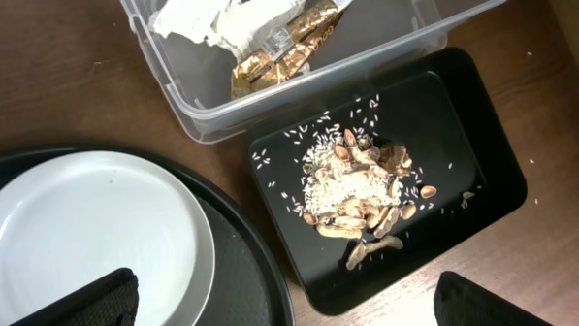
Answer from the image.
Lateral shift needed to align the end effector with the black rectangular tray at pixel column 434, row 113, in cm? -> 17.3 centimeters right.
Is the black rectangular tray at pixel column 434, row 113 beyond where the jaws end up after a 45 centimeters advance along their pointing direction? -> No.
The plate at pixel column 96, row 214, left or right of the fingertips, and how much, in cm? -> Something like 16.5 centimeters left.
How far forward is the plate at pixel column 96, row 214, measured from the fingertips along where the gripper points, in cm? -> 16.0 centimeters forward.
